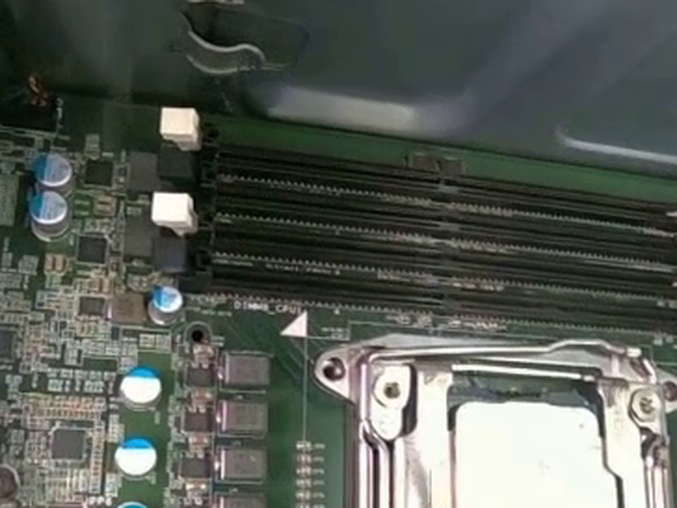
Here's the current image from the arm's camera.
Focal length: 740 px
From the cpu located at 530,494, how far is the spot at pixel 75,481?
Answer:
Approx. 10.5 cm.
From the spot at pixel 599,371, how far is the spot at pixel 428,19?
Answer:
Approx. 9.9 cm.
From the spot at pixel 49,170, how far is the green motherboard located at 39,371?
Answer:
Approx. 4.5 cm.
